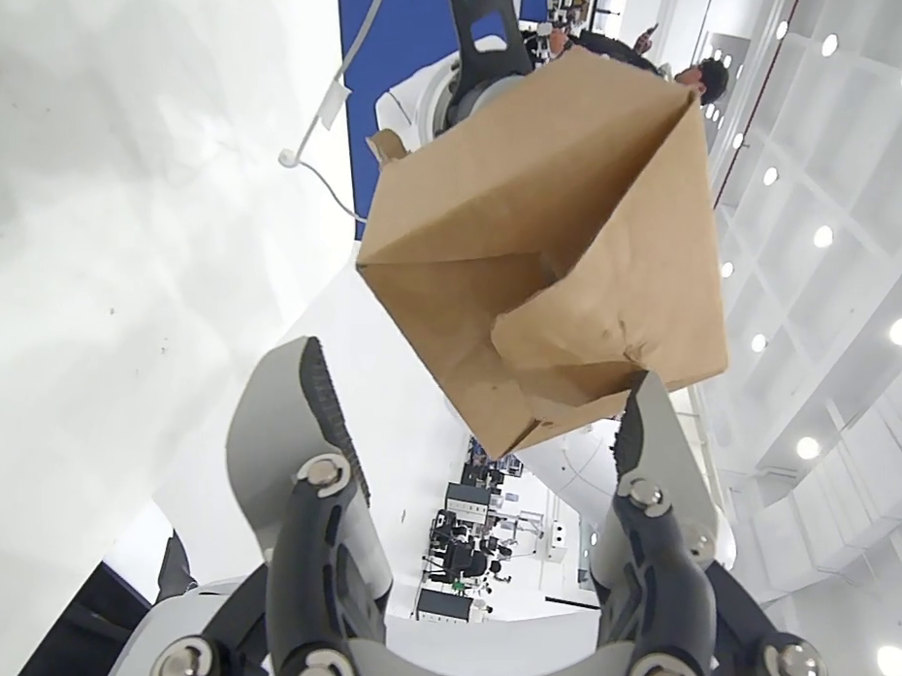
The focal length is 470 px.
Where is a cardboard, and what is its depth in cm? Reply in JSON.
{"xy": [542, 251], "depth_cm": 10.7}
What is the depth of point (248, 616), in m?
0.080
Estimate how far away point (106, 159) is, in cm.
26.2
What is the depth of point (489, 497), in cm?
674.6
